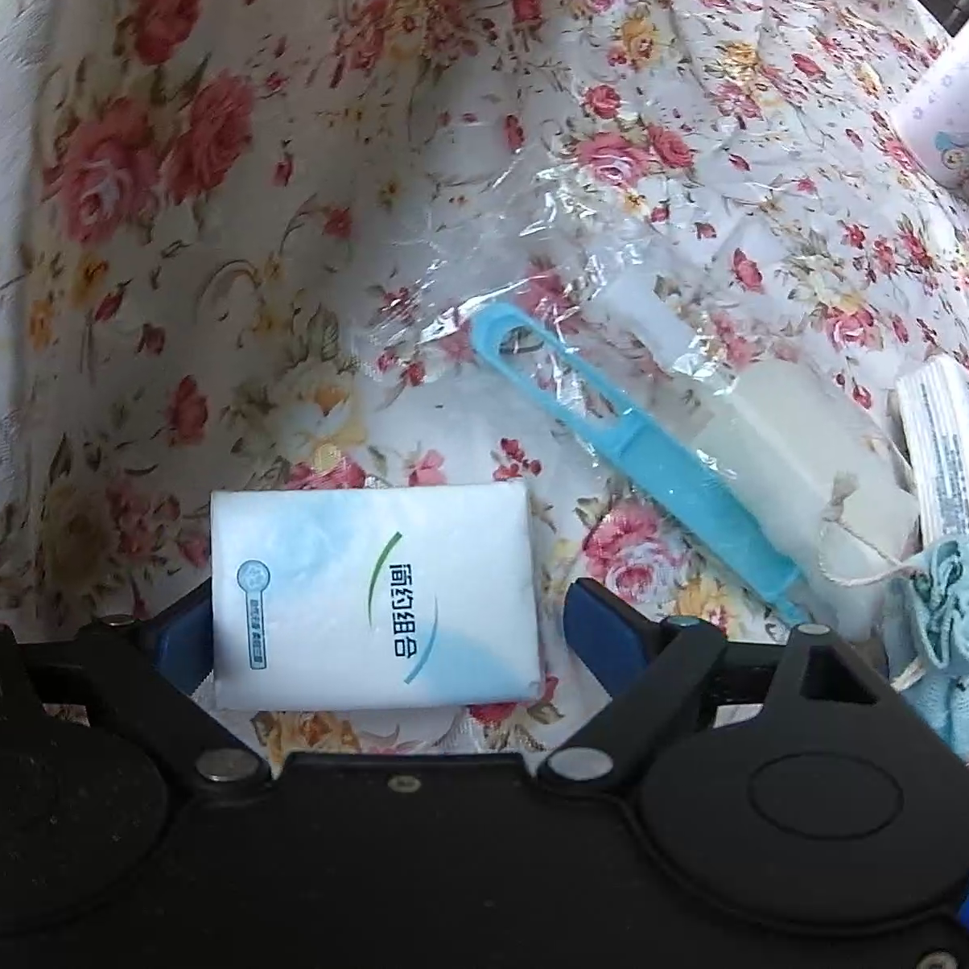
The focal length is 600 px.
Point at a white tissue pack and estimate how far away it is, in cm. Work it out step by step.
Pixel: (349, 599)
Endpoints: (213, 603), (533, 591)
Span in pixels = √((533 - 213)² + (603 - 591)²) = 320 px
True span ≈ 6.7 cm
Distance = focal length · true span / span in pixels = 600 · 6.7 / 320 = 12.6 cm
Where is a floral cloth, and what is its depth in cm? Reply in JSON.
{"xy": [99, 196], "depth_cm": 9.2}
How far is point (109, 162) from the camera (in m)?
0.089
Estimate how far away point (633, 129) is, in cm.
19.2
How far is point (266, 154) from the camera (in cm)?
12.6
